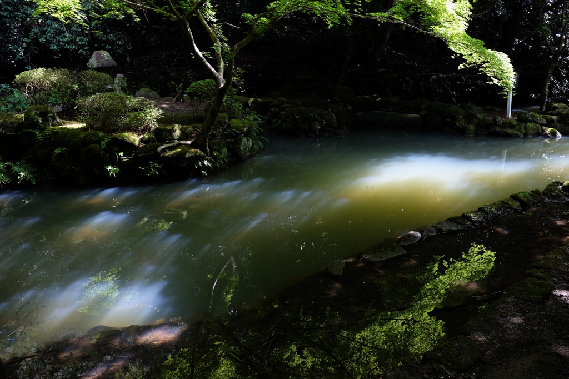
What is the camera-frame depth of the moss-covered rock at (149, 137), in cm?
811.7
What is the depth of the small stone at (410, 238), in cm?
493.8
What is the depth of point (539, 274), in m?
3.289
